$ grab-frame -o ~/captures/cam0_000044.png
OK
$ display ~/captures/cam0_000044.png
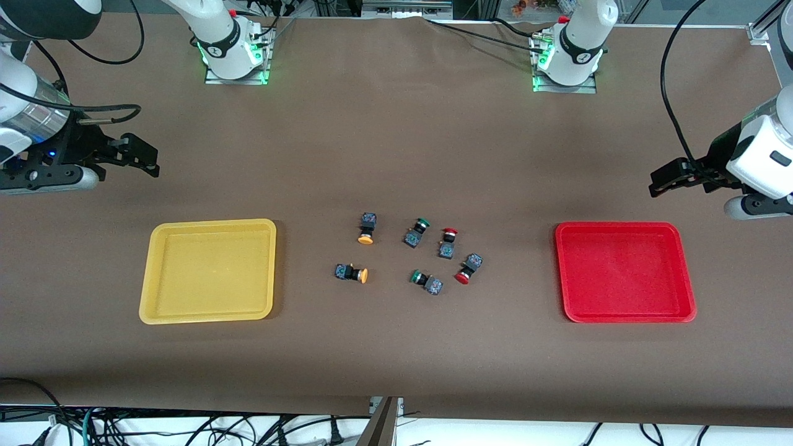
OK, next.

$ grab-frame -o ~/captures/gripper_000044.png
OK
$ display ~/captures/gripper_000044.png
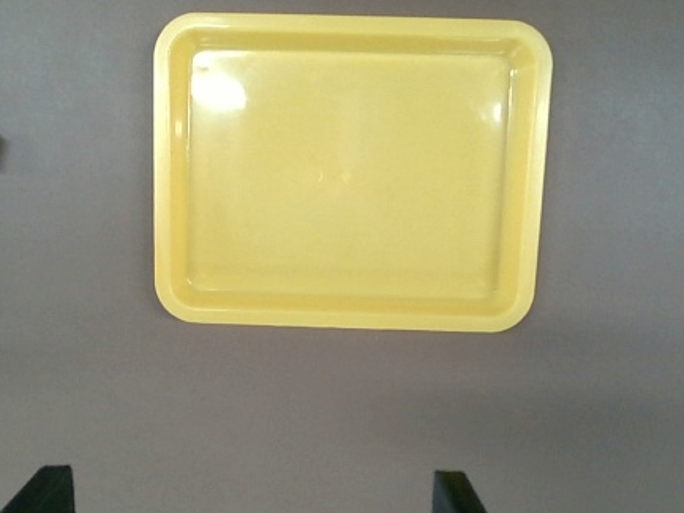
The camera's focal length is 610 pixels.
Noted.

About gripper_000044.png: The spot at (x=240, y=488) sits 59 centimeters from the camera.
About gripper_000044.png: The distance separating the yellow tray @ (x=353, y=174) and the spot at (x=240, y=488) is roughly 32 centimeters.
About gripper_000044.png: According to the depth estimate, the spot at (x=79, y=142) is 54 centimeters from the camera.
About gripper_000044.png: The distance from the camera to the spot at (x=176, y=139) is 52 centimeters.
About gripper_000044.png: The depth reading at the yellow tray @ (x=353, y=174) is 55 centimeters.
